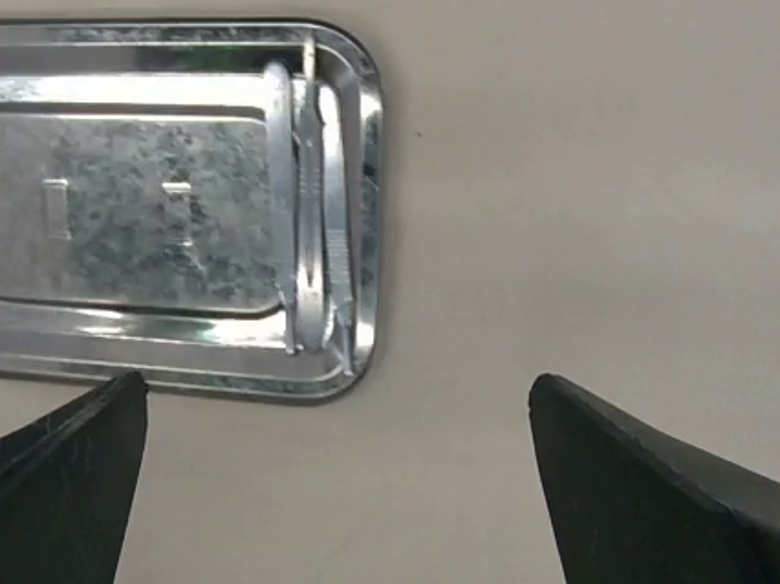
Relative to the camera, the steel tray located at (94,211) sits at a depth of 33 cm.
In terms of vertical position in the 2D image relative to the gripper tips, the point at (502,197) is further up.
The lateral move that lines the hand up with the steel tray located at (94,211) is 11 cm to the left.
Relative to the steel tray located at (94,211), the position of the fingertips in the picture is lower.
